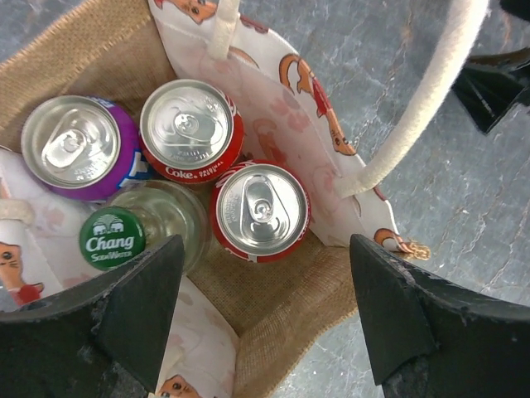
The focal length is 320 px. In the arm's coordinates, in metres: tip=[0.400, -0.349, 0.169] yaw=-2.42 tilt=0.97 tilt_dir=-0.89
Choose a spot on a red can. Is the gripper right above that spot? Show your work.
Red can: pixel (258, 210)
Spot straight below the gripper: (261, 237)
Gap right in the picture ≈ -0.001 m
Gap up in the picture ≈ 0.016 m
Picture right, in the arm's axes = (cos(yaw), sin(yaw)) = (cos(-2.42), sin(-2.42)) = (-0.751, -0.661)
Picture up, in the arm's axes = (-sin(yaw), cos(yaw)) = (0.661, -0.751)
Move = gap right · picture right + gap up · picture up = -0.001 · (-0.751, -0.661) + 0.016 · (0.661, -0.751) = (0.011, -0.011) m
Target = tip + move = (0.400, -0.349) + (0.011, -0.011) = (0.411, -0.360) m
Length of the move = √(0.011² + (-0.011)²) = 0.016 m
Lined up (within 0.02 m)? 0.016 < 0.02, so yes
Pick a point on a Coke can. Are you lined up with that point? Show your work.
Coke can: pixel (190, 124)
Spot straight below the gripper: (261, 237)
Gap right in the picture ≈ -0.041 m
Gap up in the picture ≈ 0.065 m
Picture right, in the arm's axes = (cos(yaw), sin(yaw)) = (cos(-2.42), sin(-2.42)) = (-0.751, -0.661)
Picture up, in the arm's axes = (-sin(yaw), cos(yaw)) = (0.661, -0.751)
Move = gap right · picture right + gap up · picture up = -0.041 · (-0.751, -0.661) + 0.065 · (0.661, -0.751) = (0.074, -0.022) m
Target = tip + move = (0.400, -0.349) + (0.074, -0.022) = (0.474, -0.371) m
Length of the move = √(0.074² + (-0.022)²) = 0.077 m
Lined up (within 0.02 m)? 0.077 ≥ 0.02, so no
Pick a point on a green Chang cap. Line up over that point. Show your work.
Green Chang cap: pixel (112, 237)
Spot straight below the gripper: (261, 237)
Gap right in the picture ≈ -0.062 m
Gap up in the picture ≈ 0.002 m
Picture right, in the arm's axes = (cos(yaw), sin(yaw)) = (cos(-2.42), sin(-2.42)) = (-0.751, -0.661)
Picture up, in the arm's axes = (-sin(yaw), cos(yaw)) = (0.661, -0.751)
Move = gap right · picture right + gap up · picture up = -0.062 · (-0.751, -0.661) + 0.002 · (0.661, -0.751) = (0.048, 0.039) m
Target = tip + move = (0.400, -0.349) + (0.048, 0.039) = (0.448, -0.310) m
Length of the move = √(0.048² + 0.039²) = 0.062 m
Already lined up (within 0.02 m)? 0.062 ≥ 0.02, so no
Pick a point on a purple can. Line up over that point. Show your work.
Purple can: pixel (74, 141)
Spot straight below the gripper: (261, 237)
Gap right in the picture ≈ -0.106 m
Gap up in the picture ≈ 0.056 m
Picture right, in the arm's axes = (cos(yaw), sin(yaw)) = (cos(-2.42), sin(-2.42)) = (-0.751, -0.661)
Picture up, in the arm's axes = (-sin(yaw), cos(yaw)) = (0.661, -0.751)
Move = gap right · picture right + gap up · picture up = -0.106 · (-0.751, -0.661) + 0.056 · (0.661, -0.751) = (0.117, 0.028) m
Target = tip + move = (0.400, -0.349) + (0.117, 0.028) = (0.517, -0.321) m
Length of the move = √(0.117² + 0.028²) = 0.120 m
Already lined up (within 0.02 m)? 0.120 ≥ 0.02, so no
